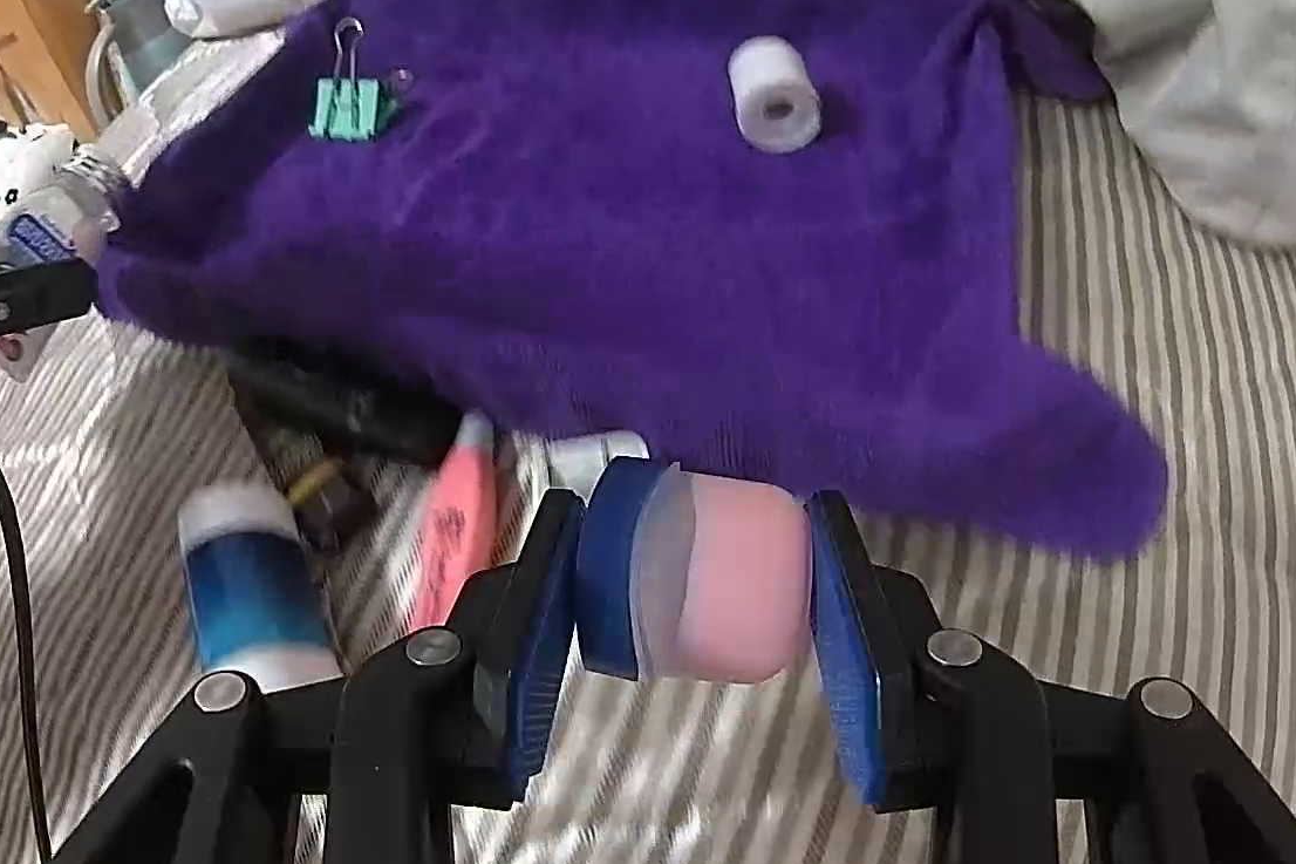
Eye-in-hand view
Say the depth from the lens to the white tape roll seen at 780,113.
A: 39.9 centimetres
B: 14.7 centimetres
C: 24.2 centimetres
C

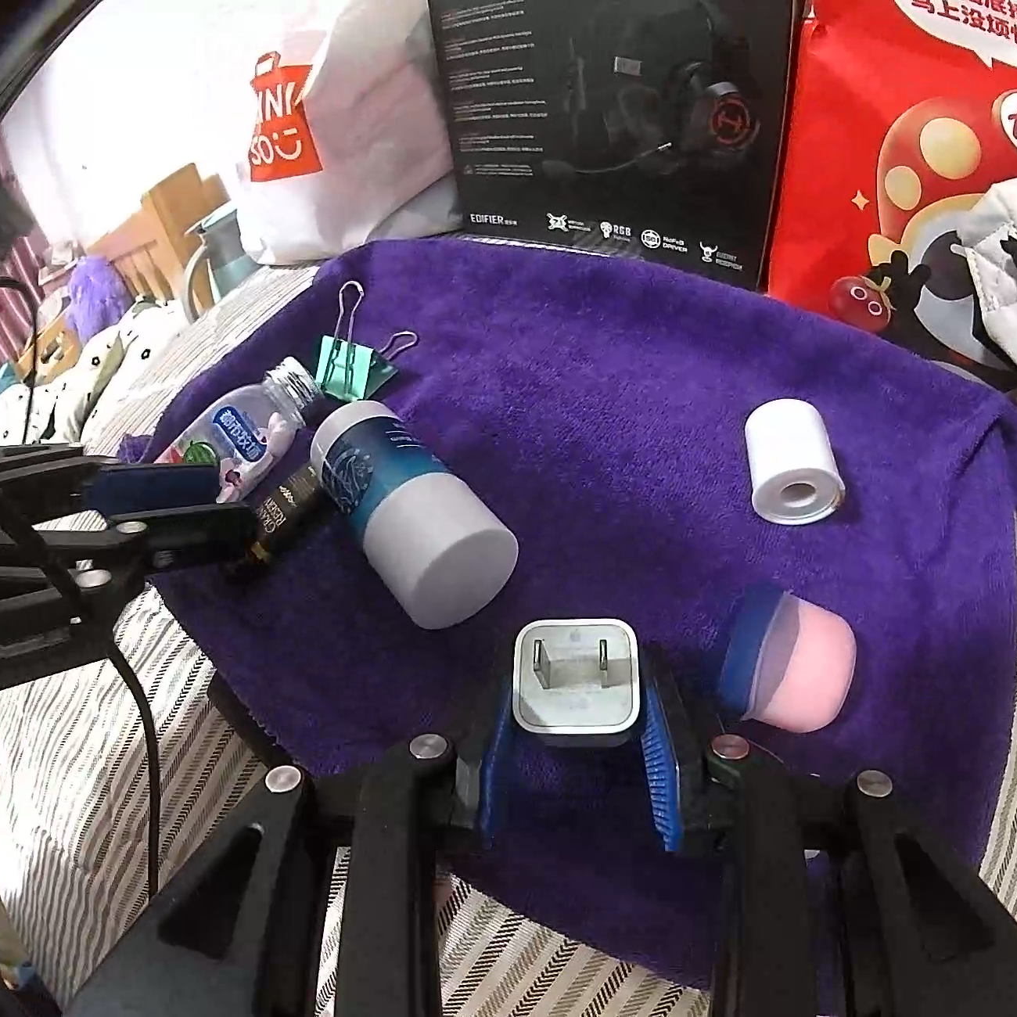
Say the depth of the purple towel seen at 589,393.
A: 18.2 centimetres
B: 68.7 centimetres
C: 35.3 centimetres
A

